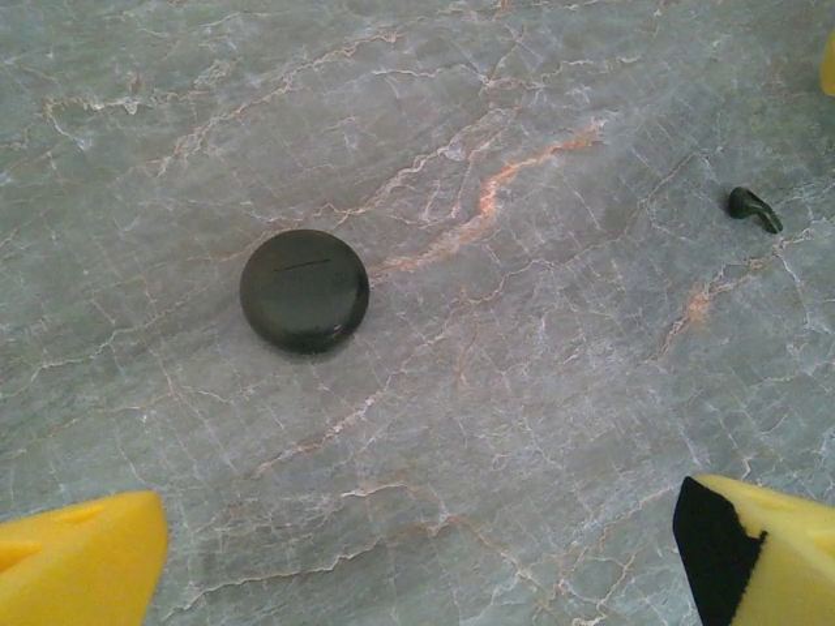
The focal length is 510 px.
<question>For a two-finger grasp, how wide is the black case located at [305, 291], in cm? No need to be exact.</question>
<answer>5 cm</answer>
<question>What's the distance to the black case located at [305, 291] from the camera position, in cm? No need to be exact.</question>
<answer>19 cm</answer>
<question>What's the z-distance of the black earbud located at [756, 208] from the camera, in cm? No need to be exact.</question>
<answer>25 cm</answer>
